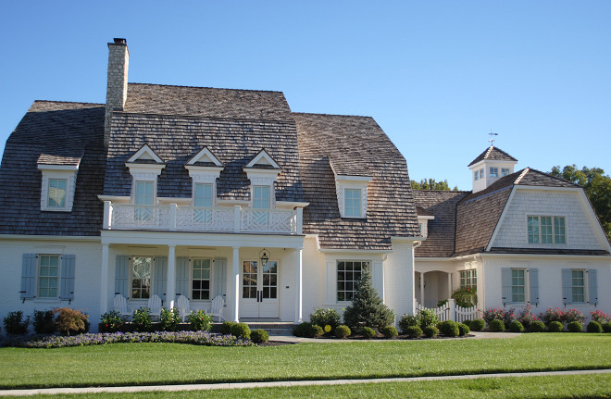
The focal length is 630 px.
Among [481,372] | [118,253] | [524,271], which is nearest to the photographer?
[481,372]

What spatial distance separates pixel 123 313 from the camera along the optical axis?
21984 millimetres

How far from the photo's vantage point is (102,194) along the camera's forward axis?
75.8 ft

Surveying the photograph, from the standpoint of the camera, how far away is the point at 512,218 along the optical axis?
28.5m

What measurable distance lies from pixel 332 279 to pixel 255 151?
6005mm

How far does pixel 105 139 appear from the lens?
1022 inches

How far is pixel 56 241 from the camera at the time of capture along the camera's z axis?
23.0 metres

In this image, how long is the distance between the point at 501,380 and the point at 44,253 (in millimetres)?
16946

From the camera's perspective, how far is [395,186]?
26.7m

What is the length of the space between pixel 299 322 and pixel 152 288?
5.68 metres

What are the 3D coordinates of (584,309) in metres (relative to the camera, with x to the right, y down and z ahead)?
(12.45, 4.91, 28.16)

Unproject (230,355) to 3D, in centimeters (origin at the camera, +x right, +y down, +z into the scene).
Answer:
(-200, 414, 1672)

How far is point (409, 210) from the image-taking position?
1025 inches

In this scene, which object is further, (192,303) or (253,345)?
(192,303)

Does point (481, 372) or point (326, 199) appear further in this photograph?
point (326, 199)

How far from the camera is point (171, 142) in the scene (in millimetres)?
25016

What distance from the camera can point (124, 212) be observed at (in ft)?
72.6

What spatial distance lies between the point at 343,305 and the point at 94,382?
13307 millimetres

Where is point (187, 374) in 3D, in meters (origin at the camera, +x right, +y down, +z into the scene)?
(-2.48, 3.67, 13.25)

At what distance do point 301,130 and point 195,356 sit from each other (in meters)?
14.8

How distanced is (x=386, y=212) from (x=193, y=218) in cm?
805

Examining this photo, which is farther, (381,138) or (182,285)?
(381,138)

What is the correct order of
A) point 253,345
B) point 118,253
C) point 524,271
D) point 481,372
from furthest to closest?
1. point 524,271
2. point 118,253
3. point 253,345
4. point 481,372
